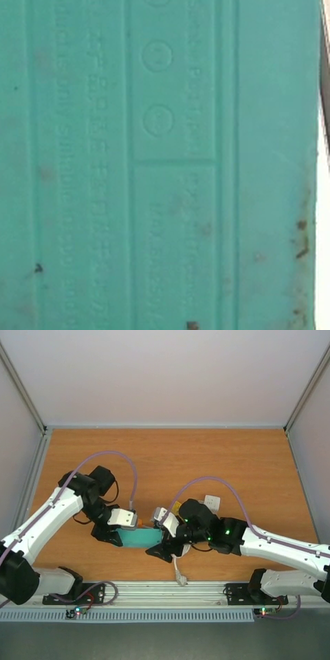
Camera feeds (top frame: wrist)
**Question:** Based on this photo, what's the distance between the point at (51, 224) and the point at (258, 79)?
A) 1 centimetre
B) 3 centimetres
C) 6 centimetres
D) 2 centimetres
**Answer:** B

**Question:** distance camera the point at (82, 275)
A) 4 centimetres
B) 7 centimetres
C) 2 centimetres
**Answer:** B

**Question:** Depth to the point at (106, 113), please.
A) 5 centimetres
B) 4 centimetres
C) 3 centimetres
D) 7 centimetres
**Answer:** D

